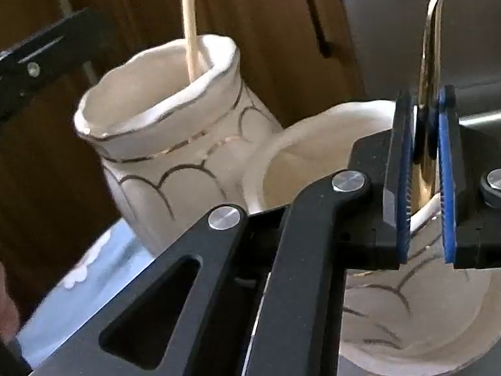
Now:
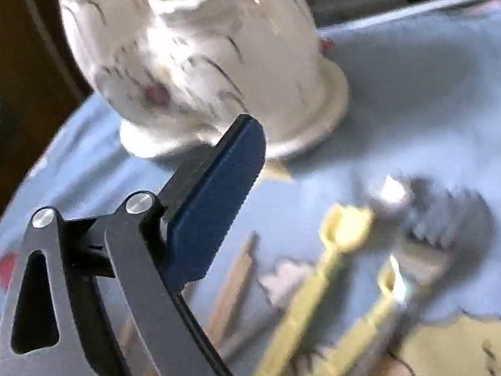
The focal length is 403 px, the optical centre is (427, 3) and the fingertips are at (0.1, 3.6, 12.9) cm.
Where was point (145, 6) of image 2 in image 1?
[236, 197]
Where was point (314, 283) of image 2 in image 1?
out of view
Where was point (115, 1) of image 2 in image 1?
[187, 187]
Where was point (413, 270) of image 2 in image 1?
out of view
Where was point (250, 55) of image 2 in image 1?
[423, 303]
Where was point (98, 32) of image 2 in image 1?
[160, 221]
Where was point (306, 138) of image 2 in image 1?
[460, 359]
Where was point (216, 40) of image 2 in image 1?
[374, 293]
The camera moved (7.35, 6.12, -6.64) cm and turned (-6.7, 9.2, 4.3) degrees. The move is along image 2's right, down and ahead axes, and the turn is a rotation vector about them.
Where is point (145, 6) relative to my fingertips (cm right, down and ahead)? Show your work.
Match in image 1: (236, 197)
Lens distortion: too large to triangulate
Estimated depth ≈ 18.5 cm
Right of the camera ≈ -15.8 cm
Down from the camera ≈ 0.1 cm
Offset = (right, down, depth) - fingertips = (-15.8, 0.1, 18.5) - (0.1, 3.6, 12.9) = (-15.9, -3.5, 5.6) cm
Would closing now pinch that exact spot? no
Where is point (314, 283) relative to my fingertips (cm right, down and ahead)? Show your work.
Match in image 1: out of view, so can't triangulate
Estimated depth ≈ 14.1 cm
Right of the camera ≈ -5.0 cm
Down from the camera ≈ 12.4 cm
Offset = (right, down, depth) - fingertips = (-5.0, 12.4, 14.1) - (0.1, 3.6, 12.9) = (-5.1, 8.8, 1.2) cm
Would closing now pinch that exact spot? no
